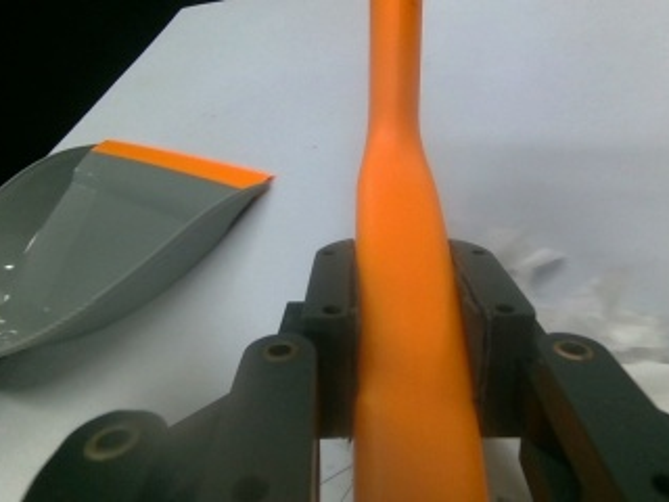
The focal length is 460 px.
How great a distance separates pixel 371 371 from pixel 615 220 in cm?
12.0

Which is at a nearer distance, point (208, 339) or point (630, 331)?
point (630, 331)

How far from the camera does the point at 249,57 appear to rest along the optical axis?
33.2 centimetres

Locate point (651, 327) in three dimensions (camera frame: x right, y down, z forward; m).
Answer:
(0.093, 0.022, 0.128)

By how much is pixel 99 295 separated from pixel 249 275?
0.062m

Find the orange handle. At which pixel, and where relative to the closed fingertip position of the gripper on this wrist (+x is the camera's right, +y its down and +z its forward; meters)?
[394,126], offset (-0.002, -0.033, -0.014)

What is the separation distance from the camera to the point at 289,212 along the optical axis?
22.1 cm

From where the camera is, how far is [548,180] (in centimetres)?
17.0

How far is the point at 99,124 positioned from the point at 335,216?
0.877 feet

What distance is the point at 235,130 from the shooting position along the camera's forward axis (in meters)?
0.284

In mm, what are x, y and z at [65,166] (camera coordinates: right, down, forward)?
(-188, -60, 329)

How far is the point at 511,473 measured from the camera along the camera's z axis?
10.3 centimetres

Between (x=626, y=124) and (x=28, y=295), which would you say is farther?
(x=28, y=295)

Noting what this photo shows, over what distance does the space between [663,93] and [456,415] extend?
17.3 cm

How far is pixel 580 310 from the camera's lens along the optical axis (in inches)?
5.47

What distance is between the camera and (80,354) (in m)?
0.225

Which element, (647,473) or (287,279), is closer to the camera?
(647,473)

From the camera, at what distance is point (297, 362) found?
67 mm
